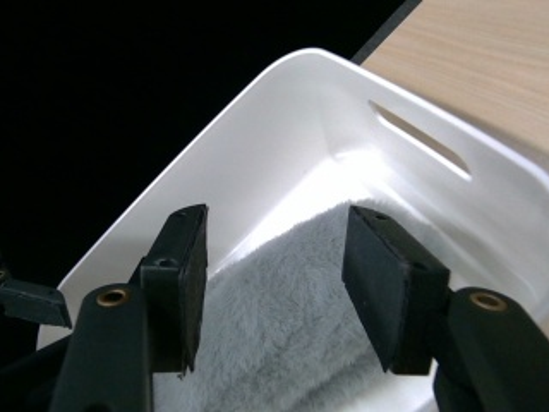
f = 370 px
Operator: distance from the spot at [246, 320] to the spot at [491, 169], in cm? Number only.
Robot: 12.9
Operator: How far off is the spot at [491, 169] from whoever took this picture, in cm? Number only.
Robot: 14.5
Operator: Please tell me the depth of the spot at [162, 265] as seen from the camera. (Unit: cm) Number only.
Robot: 6.8
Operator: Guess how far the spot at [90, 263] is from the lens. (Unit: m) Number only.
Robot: 0.269
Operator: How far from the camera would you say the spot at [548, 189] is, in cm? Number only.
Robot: 11.7
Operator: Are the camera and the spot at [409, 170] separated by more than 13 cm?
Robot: yes
